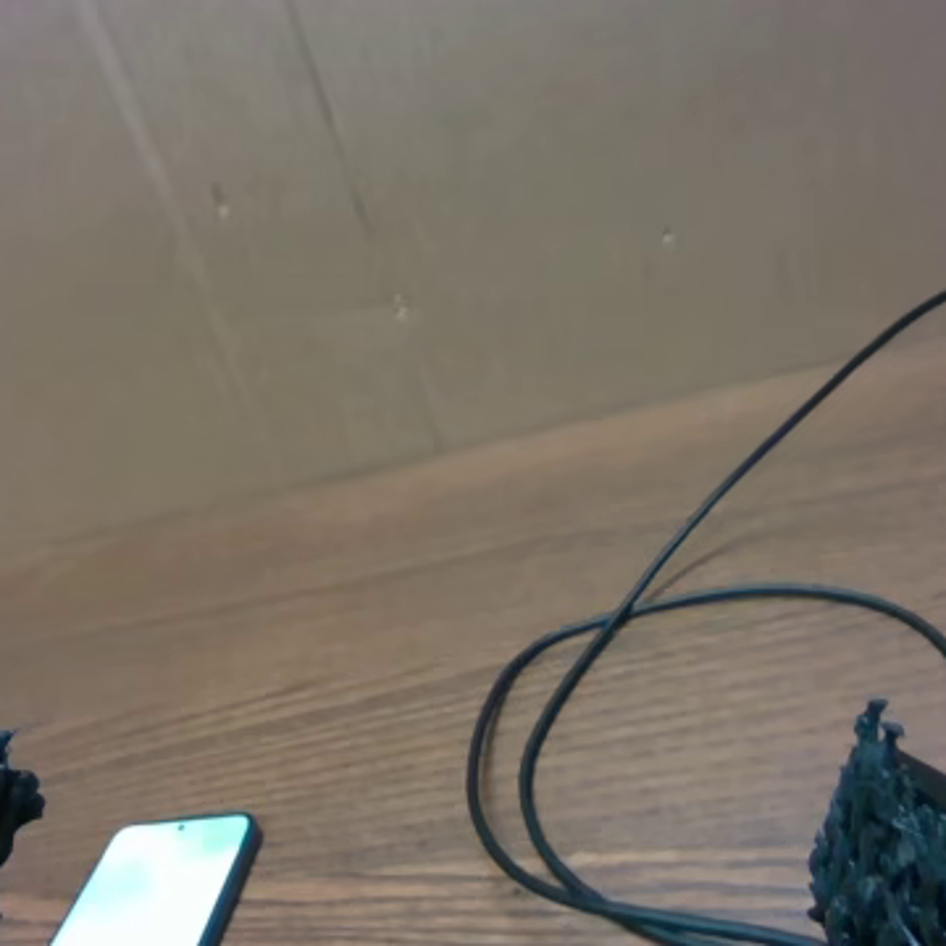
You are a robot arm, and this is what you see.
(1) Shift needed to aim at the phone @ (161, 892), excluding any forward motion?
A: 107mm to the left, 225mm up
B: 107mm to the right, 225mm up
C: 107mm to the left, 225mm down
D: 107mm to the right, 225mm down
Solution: C: 107mm to the left, 225mm down
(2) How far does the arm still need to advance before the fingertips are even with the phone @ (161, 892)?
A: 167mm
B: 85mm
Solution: A: 167mm
